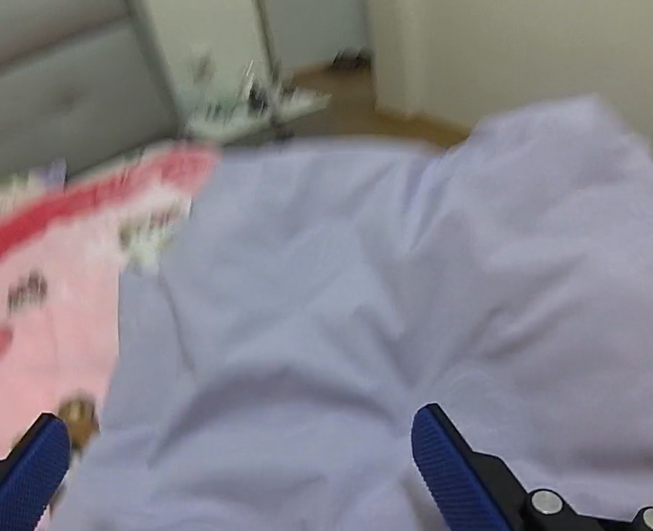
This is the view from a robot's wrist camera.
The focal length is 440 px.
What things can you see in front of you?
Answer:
I can see a large pale lilac cloth, a pink printed cover, a grey padded headboard, a small side table with items on it, and a pale wall.
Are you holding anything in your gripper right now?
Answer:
No, my gripper's jaws are open with nothing held between them, though they are over the cloth.
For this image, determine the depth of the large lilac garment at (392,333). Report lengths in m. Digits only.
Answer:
0.16
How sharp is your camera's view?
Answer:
Rather blurry, especially in the background.
